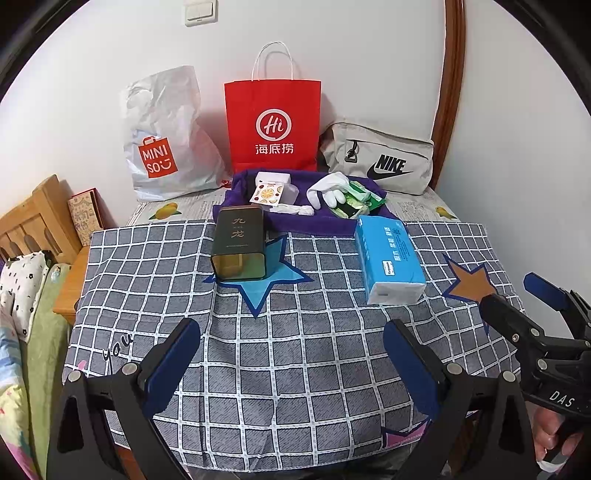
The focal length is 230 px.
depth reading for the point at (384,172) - 0.543 m
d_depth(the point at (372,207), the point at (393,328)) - 0.352 m
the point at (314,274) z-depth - 0.367 m
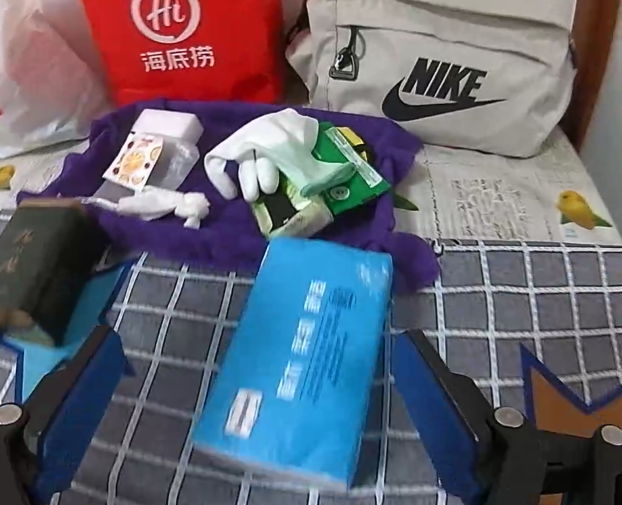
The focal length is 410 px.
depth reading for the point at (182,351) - 0.285 m
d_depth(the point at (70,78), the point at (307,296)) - 0.173 m
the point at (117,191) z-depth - 0.375 m
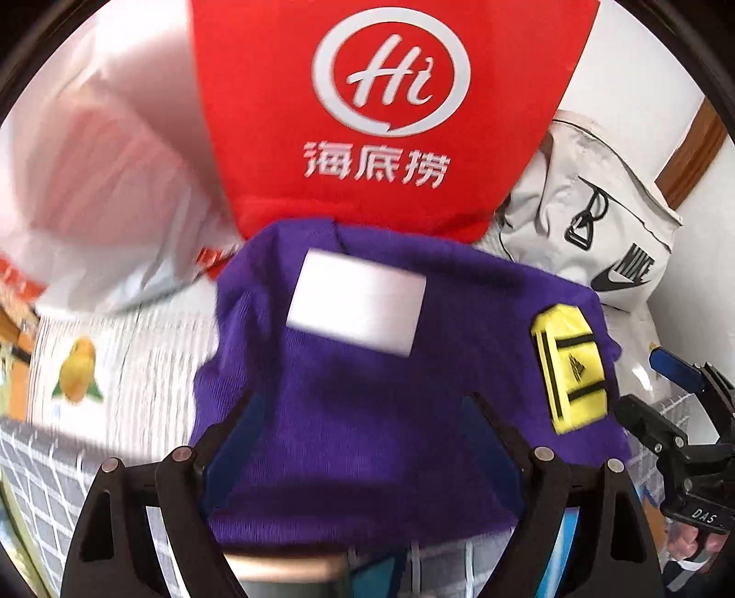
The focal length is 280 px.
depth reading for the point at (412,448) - 0.172 m
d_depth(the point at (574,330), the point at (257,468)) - 0.061 m
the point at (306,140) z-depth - 0.147 m
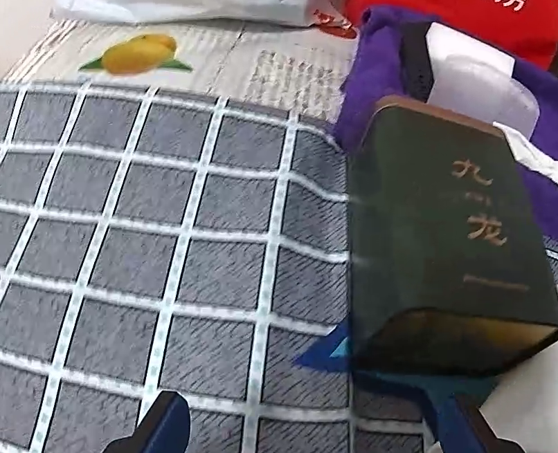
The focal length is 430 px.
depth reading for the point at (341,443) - 0.147 m
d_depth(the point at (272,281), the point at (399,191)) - 0.025 m
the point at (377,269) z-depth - 0.161 m
